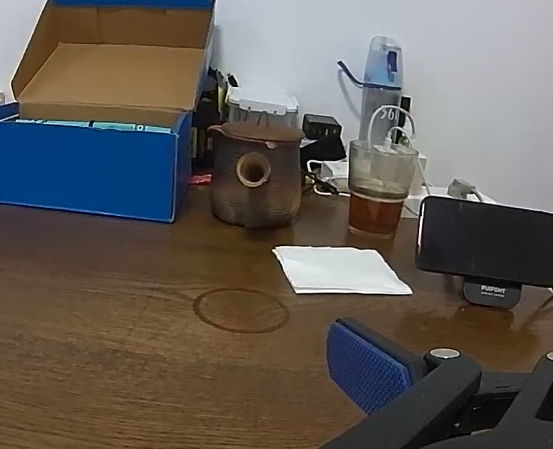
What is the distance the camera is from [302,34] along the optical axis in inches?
34.39

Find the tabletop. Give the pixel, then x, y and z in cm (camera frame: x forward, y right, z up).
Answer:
[93, 293], at (40.6, -14.4, -5.6)

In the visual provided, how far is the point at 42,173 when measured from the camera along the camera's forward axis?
55.5 centimetres

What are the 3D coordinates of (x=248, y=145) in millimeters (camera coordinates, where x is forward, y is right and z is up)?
(562, -29, 83)

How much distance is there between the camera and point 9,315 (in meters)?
0.351

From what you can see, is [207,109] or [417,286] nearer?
[417,286]

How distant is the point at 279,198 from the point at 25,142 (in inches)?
11.38

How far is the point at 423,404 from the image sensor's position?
0.264ft

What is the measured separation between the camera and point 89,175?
1.835ft

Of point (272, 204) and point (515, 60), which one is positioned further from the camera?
point (515, 60)

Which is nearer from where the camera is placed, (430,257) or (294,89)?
(430,257)

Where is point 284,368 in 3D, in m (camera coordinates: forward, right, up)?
(0.345, 0.008, -0.095)

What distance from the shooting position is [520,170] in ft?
3.101

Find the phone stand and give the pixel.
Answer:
[494, 294]

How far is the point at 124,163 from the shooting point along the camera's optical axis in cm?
55.5

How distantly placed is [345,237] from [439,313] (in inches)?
7.39

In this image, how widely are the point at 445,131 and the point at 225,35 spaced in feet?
1.389

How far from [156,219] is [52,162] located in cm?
13.3

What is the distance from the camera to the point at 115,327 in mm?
362
